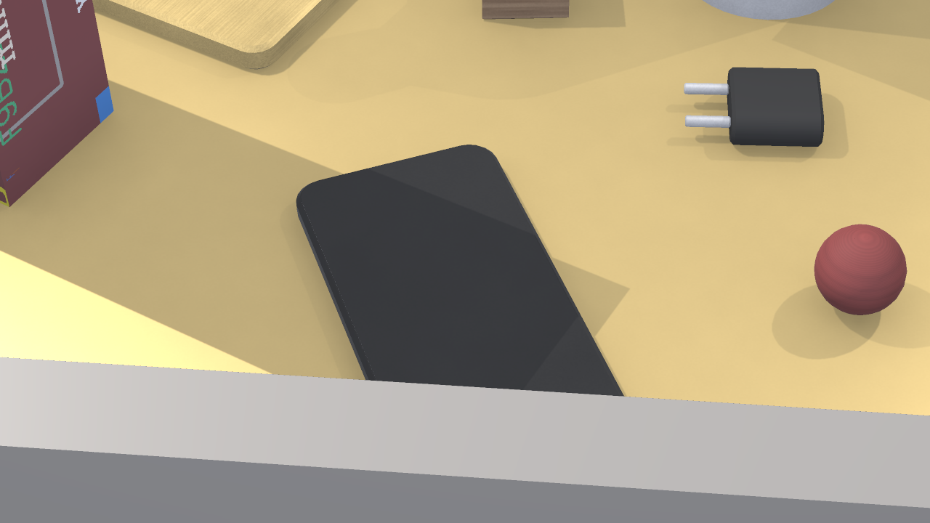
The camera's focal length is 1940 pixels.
distance camera to the ball at pixel (860, 269) = 648 millimeters
the point at (840, 449) or the plug at pixel (766, 107) nearer camera = the point at (840, 449)
the plug at pixel (766, 107) ↔ the phone at pixel (447, 278) distance = 144 millimeters
camera range to the phone at pixel (447, 278) = 675 millimeters
camera-to-point at (551, 383) distance = 640 millimeters
the point at (296, 320) camera distance = 673 millimeters
estimated 3D distance, the ball at pixel (860, 269) to the point at (296, 320) = 194 millimeters
